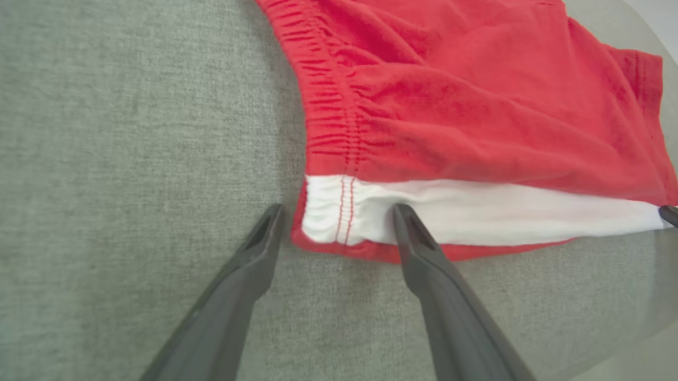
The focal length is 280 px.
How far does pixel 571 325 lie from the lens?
0.142 meters

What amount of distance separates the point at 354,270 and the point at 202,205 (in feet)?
0.186

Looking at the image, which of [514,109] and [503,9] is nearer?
[514,109]

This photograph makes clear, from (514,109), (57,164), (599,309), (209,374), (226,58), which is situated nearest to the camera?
(209,374)

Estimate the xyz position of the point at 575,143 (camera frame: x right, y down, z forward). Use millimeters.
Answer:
(128, -25, 148)

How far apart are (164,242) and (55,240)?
2.9 cm

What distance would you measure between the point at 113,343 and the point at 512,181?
15.4 cm

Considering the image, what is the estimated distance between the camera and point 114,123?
0.085 metres

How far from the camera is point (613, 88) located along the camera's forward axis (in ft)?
0.641

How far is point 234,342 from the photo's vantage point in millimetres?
65

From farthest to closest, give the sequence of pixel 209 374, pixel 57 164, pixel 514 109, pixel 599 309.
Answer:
pixel 599 309
pixel 514 109
pixel 57 164
pixel 209 374

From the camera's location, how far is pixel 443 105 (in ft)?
0.355

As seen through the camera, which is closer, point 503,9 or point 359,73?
point 359,73

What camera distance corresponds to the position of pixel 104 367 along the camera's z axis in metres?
0.073

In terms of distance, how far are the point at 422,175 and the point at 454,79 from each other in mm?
43

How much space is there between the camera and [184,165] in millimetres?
89

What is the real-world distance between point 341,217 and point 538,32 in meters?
0.186

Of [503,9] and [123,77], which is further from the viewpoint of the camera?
[503,9]

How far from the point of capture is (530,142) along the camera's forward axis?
0.436 feet

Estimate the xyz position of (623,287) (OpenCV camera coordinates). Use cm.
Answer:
(17.0, 5.8, 16.2)

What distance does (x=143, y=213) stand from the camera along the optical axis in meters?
0.083

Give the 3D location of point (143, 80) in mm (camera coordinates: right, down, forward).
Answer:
(-66, -37, 90)

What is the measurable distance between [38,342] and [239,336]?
56 mm
